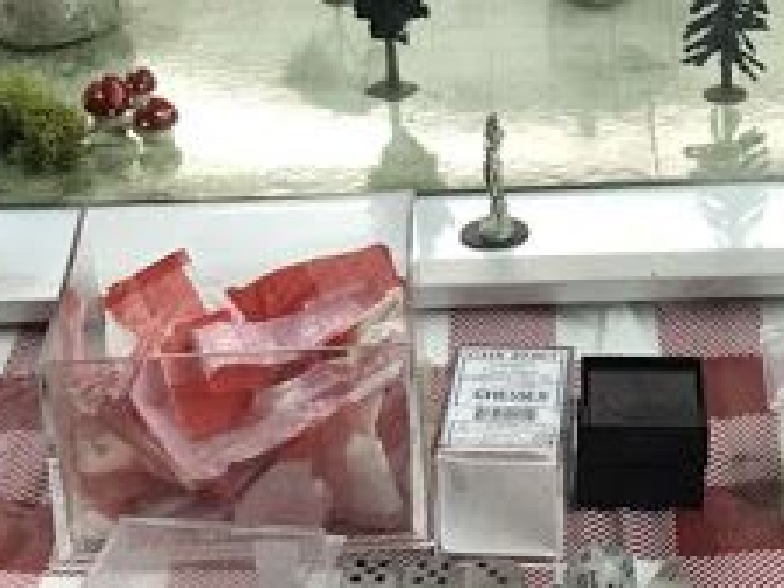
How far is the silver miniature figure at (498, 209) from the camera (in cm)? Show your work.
Edge pixels: (498, 115), (469, 249)
Physical span ≈ 6.1 cm
Apparent span = √((498 - 469)² + (249 - 115)²) = 137 px
Focal length ≈ 2140 px
Distance from the camera = focal length · physical span / apparent span = 2140 · 6.1 / 137 = 95.3 cm
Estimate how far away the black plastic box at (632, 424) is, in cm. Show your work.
Edge pixels: (641, 355), (641, 513)
Physical span ≈ 5.9 cm
Apparent span = 513 - 355 = 158 px
Distance from the camera = focal length · physical span / apparent span = 2140 · 5.9 / 158 = 79.9 cm
